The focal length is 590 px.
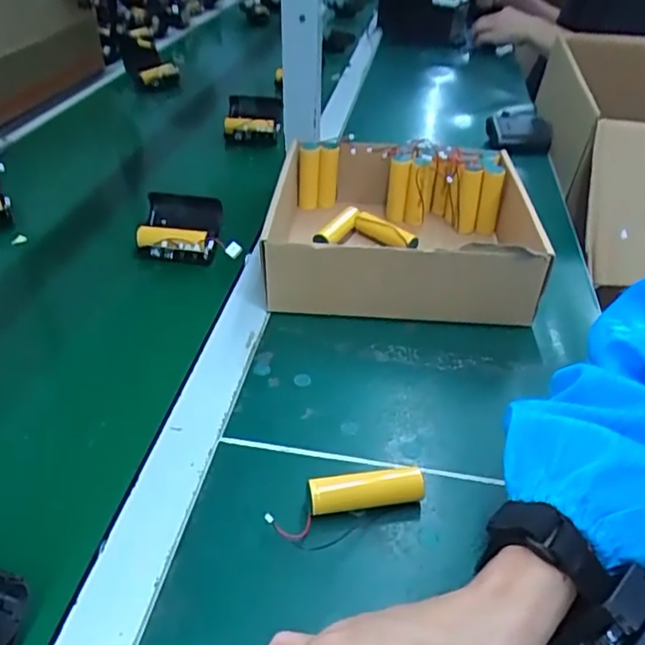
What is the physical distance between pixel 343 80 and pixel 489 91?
0.295m

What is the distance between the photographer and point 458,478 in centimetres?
39.5

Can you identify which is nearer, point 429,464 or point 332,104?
point 429,464

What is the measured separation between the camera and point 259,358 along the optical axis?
489 millimetres

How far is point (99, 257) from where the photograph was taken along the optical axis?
2.116 ft

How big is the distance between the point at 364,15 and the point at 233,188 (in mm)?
650

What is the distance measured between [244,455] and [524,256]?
26.8 cm

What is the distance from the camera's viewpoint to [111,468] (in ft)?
2.707

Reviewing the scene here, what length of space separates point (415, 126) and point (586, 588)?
1.095 metres

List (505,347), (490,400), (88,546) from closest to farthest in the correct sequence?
(490,400), (505,347), (88,546)

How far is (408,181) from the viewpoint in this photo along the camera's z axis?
0.629 meters

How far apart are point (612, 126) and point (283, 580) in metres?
0.558

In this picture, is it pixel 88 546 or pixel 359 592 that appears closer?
pixel 359 592

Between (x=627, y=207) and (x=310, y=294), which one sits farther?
(x=627, y=207)

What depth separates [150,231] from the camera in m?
0.600

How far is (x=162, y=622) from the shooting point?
0.329m

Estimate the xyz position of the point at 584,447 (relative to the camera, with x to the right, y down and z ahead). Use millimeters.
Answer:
(126, 60, 284)

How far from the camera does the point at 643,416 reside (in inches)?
11.69

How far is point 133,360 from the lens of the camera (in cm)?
73.5

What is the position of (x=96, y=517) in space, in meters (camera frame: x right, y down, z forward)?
(-0.319, 0.275, 0.839)

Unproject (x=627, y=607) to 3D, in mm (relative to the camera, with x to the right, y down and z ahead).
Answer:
(122, 114, 238)

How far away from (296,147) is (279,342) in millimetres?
236

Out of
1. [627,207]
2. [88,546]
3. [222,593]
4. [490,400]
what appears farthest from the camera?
[88,546]
